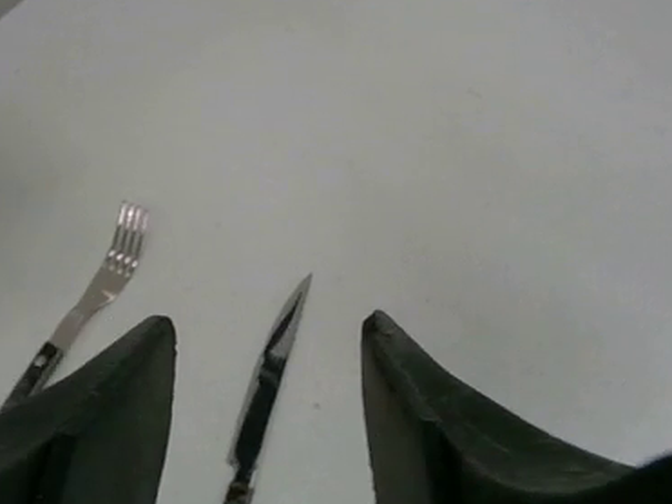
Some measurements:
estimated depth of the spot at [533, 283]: 37.5 cm
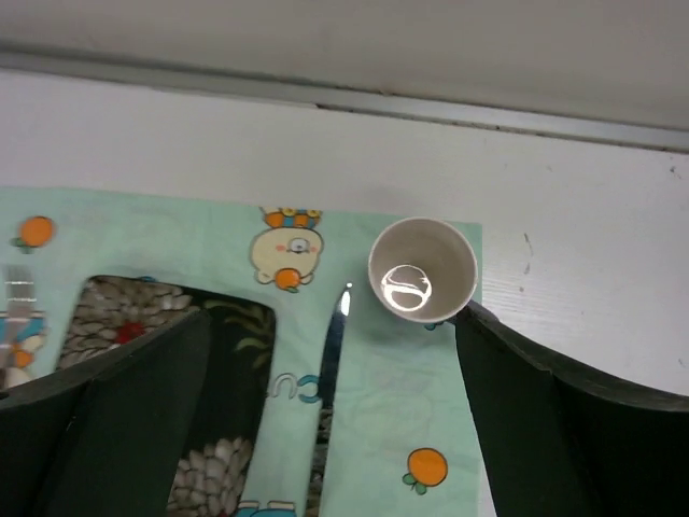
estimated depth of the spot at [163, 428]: 11.0 cm
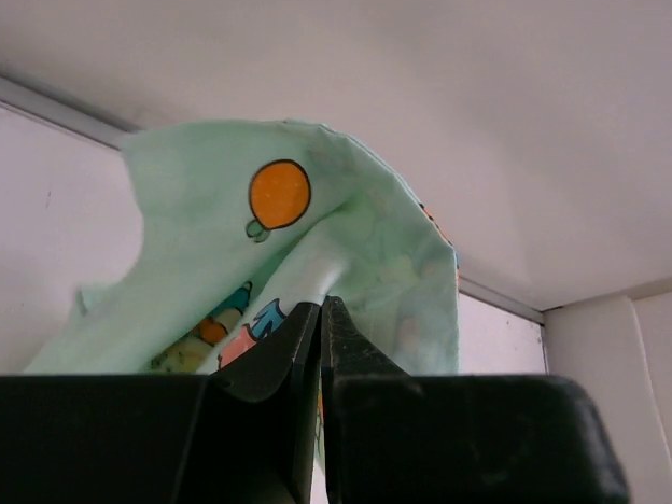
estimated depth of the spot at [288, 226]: 15.3 cm
